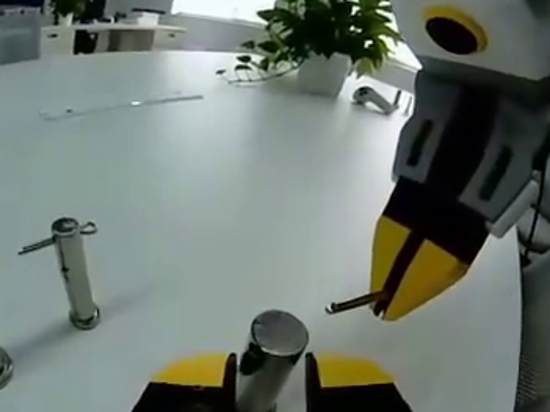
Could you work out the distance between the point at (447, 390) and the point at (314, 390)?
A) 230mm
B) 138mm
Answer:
B)
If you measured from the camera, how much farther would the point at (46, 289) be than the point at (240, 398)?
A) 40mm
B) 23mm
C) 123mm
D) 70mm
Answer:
A)
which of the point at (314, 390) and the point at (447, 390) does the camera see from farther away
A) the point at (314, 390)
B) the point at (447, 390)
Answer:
B)
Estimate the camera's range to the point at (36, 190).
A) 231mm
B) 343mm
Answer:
A)
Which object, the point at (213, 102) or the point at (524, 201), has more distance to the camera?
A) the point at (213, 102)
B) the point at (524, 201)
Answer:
A)
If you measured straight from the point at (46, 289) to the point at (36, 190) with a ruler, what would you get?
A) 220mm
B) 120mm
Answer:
B)
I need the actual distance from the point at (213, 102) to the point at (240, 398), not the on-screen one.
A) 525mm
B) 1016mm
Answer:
A)
